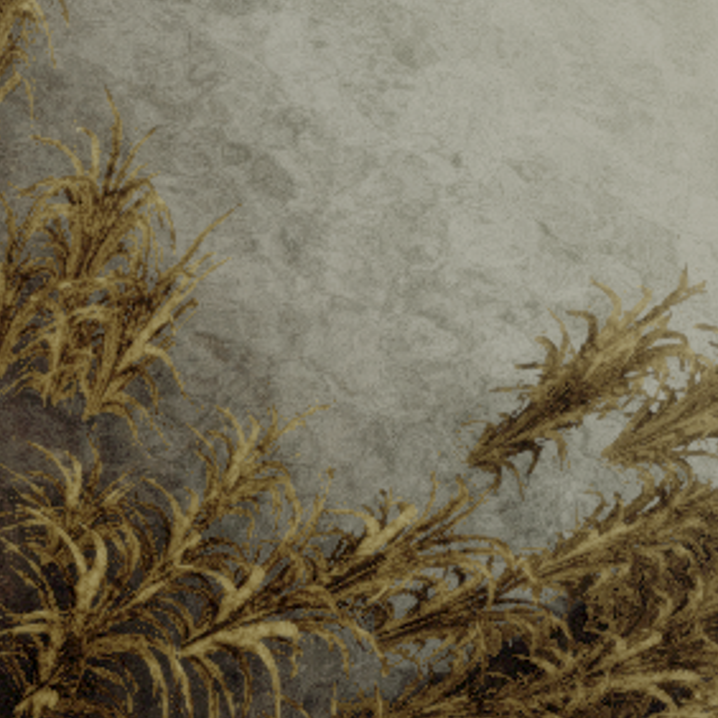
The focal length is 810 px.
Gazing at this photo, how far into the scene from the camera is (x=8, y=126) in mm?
5794

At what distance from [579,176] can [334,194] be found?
3.11 m

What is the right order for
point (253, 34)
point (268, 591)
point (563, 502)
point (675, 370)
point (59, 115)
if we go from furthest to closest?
point (675, 370) > point (253, 34) > point (563, 502) > point (59, 115) > point (268, 591)

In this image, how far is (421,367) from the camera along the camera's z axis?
21.8ft

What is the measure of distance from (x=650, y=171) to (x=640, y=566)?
4.97m

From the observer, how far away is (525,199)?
8.31 metres

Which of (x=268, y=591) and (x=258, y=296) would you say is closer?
(x=268, y=591)

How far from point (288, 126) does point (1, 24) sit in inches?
110

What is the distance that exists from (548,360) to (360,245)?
1.80m

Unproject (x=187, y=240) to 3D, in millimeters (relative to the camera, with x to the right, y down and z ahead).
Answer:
(-1309, -855, 6095)

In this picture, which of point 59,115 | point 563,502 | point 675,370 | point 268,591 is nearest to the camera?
point 268,591

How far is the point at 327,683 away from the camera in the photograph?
499 centimetres

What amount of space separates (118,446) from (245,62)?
3.86 meters

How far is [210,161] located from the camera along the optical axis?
6564mm

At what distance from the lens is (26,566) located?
14.6 ft

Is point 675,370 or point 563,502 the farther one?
point 675,370

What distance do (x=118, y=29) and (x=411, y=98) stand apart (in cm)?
283

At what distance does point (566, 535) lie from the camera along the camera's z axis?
6.54 m

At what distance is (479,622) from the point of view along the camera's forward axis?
4276mm

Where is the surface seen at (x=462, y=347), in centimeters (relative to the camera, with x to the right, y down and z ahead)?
(82, -6, 696)

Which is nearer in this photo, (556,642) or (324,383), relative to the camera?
(556,642)

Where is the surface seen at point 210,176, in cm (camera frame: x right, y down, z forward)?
(-120, -140, 649)

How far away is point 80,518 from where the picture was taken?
3843mm
